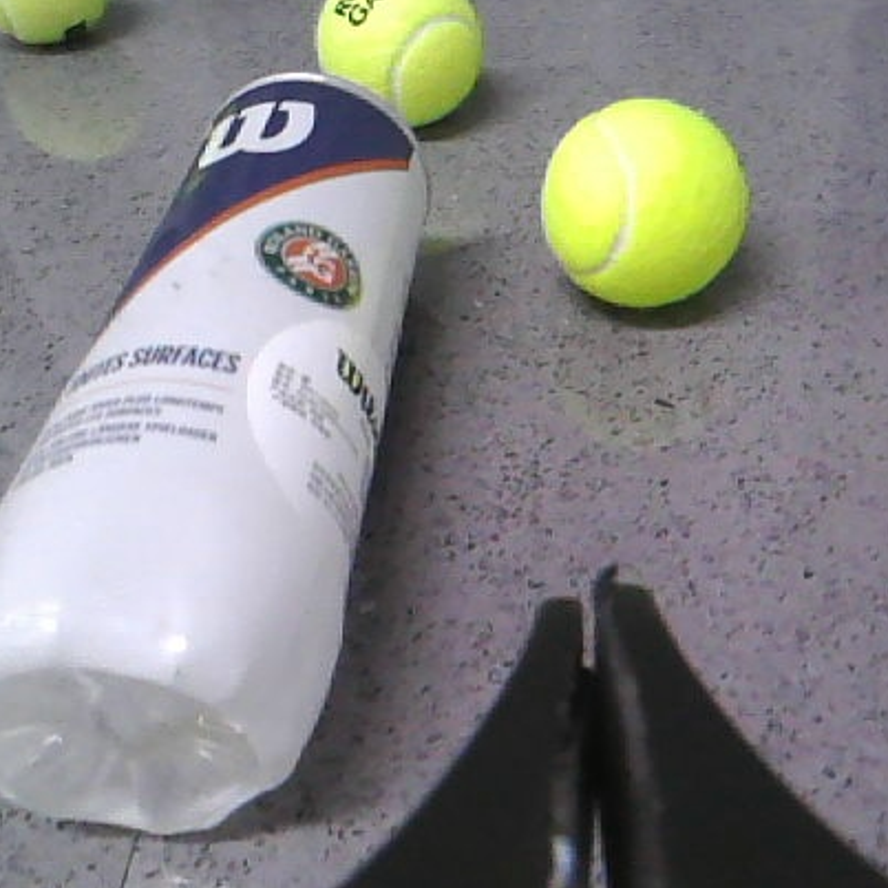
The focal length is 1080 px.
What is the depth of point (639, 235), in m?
0.328
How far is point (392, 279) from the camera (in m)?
0.304
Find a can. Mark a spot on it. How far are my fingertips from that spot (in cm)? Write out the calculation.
Where the fingertips would meet: pixel (604, 675), depth ~ 11.7 cm
Can: pixel (138, 643), depth ~ 19.2 cm
Ahead = object depth - fingertip depth = 19.2 - 11.7 = 7.5 cm
Right of the fingertips ~ -8.0 cm
Down from the fingertips ~ 1.5 cm
Straight-line distance = sqrt(ahead**2 + right**2 + down**2) = sqrt(7.5**2 + (-8.0)**2 + 1.5**2) = 11.1 cm
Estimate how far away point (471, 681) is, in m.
0.258
